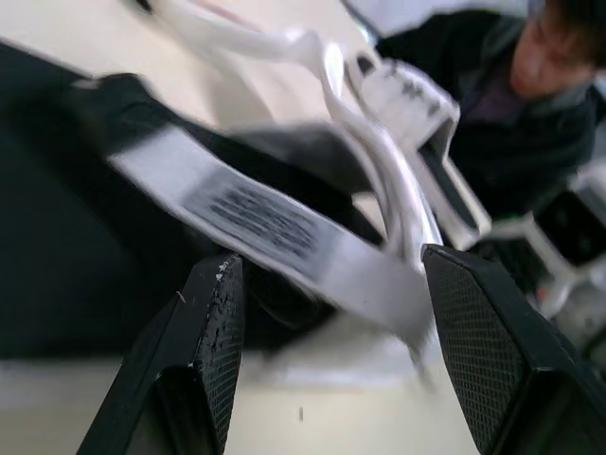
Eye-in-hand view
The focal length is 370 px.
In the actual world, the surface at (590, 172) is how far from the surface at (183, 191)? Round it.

8 inches

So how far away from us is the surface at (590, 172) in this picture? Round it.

8 inches

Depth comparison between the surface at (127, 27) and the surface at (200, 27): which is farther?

The surface at (200, 27)

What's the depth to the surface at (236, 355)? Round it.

3 inches

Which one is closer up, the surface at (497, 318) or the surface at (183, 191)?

The surface at (497, 318)

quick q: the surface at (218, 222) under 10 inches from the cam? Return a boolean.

True

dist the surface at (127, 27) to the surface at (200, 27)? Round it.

2 inches

